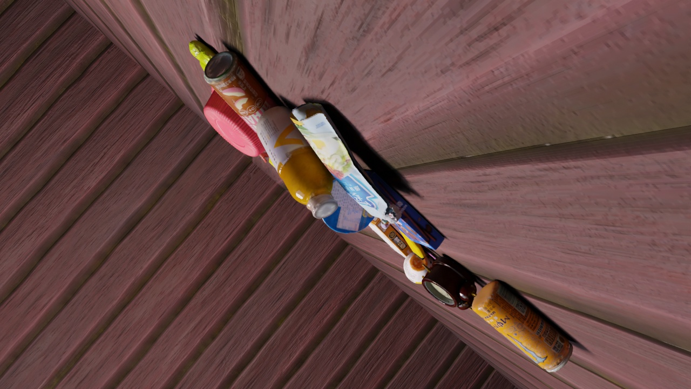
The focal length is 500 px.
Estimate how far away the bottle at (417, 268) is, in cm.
100.6
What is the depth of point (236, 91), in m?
0.724
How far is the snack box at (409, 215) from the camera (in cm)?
76.4
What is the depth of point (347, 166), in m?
0.634
